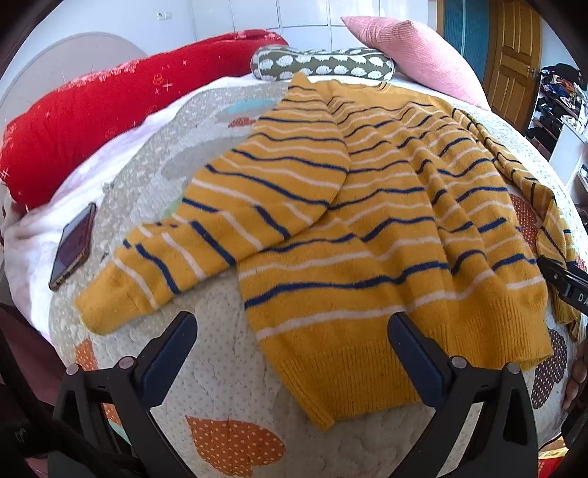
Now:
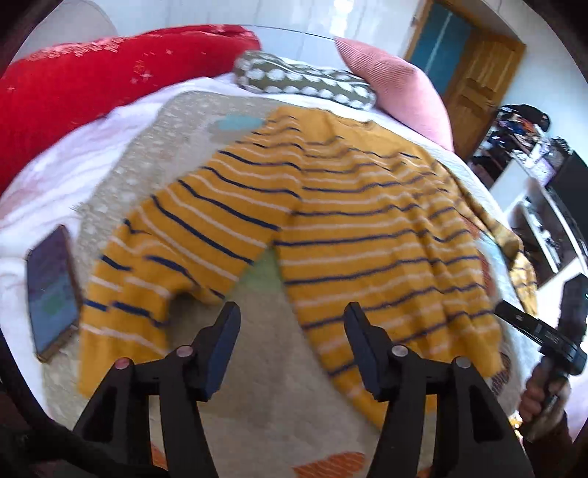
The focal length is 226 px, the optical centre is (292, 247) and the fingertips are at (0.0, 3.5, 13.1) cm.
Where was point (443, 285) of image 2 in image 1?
[451, 223]
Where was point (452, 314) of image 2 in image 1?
[460, 255]
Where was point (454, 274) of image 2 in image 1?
[468, 208]
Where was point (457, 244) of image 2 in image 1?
[474, 176]
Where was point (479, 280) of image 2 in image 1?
[507, 215]
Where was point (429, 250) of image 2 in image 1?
[430, 181]
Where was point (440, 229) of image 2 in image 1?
[453, 164]
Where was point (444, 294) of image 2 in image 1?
[452, 234]
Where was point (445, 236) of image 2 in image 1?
[459, 170]
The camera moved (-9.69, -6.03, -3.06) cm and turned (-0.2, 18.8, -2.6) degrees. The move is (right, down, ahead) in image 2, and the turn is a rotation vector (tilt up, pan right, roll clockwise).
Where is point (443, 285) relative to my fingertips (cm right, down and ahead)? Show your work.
In image 1: (451, 223)
Lens distortion: too large to triangulate
Depth by eye ≈ 21.2 cm
Right of the camera ≈ 17.0 cm
Down from the camera ≈ 4.3 cm
Offset = (right, down, depth) − fingertips = (17.0, 4.3, 21.2) − (0.0, 3.5, 13.1) = (17.0, 0.8, 8.1) cm
Between the fingers? no
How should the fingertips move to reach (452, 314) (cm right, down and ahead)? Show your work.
In image 1: (460, 255)
Lens distortion: too large to triangulate
Depth by eye ≈ 18.3 cm
Right of the camera ≈ 16.4 cm
Down from the camera ≈ 6.8 cm
Offset = (right, down, depth) − fingertips = (16.4, 6.8, 18.3) − (0.0, 3.5, 13.1) = (16.4, 3.3, 5.2) cm
Between the fingers? no
